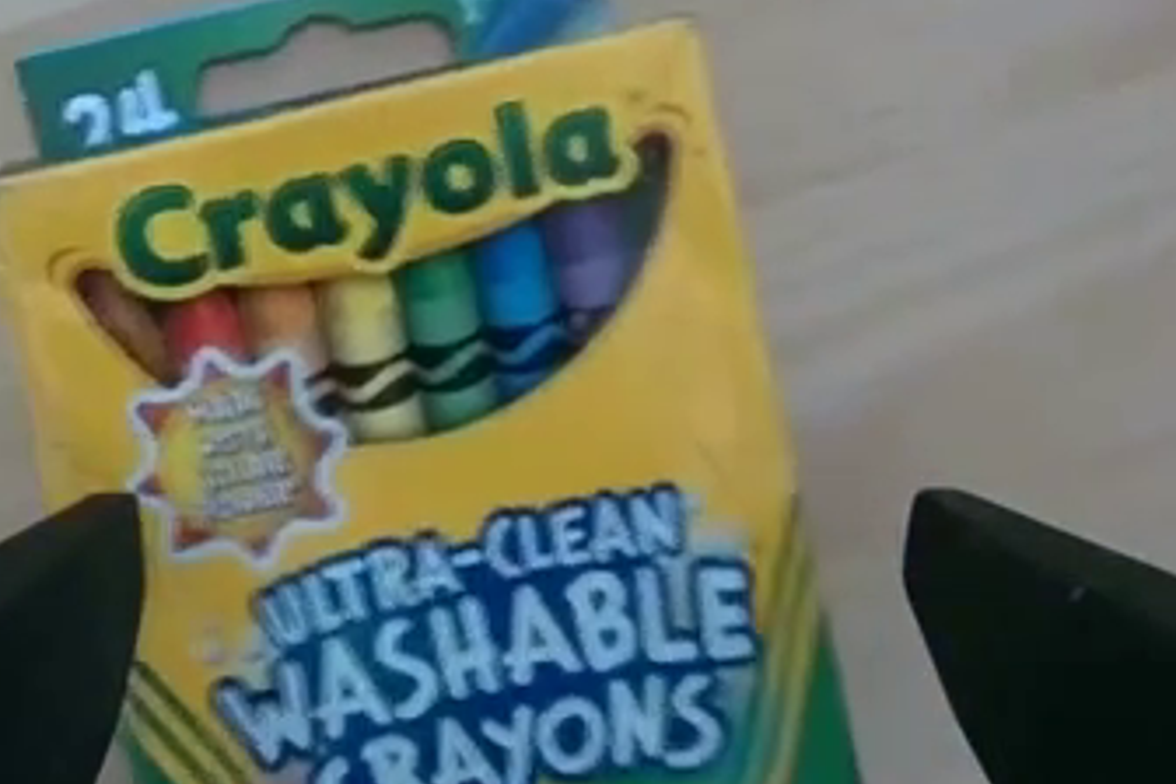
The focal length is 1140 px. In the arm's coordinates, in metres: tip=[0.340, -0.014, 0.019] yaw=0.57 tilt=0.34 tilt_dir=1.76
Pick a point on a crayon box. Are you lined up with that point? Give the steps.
Crayon box: pixel (425, 516)
Where the gripper would land: (533, 548)
Gap right in the image ≈ -0.011 m
Gap up in the image ≈ 0.003 m
Image right, in the arm's axes = (cos(yaw), sin(yaw)) = (cos(0.57), sin(0.57)) = (0.842, 0.540)
Image up, in the arm's axes = (-sin(yaw), cos(yaw)) = (-0.540, 0.842)
Move = gap right * image right + gap up * image up = -0.011 * (0.842, 0.540) + 0.003 * (-0.540, 0.842) = (-0.011, -0.003) m
New position = tip + move = (0.340, -0.014) + (-0.011, -0.003) = (0.329, -0.017) m
Length of the move = sqrt((-0.011)^2 + (-0.003)^2) = 0.011 m
Lined up (within 0.02 m)? 0.011 < 0.02, so yes
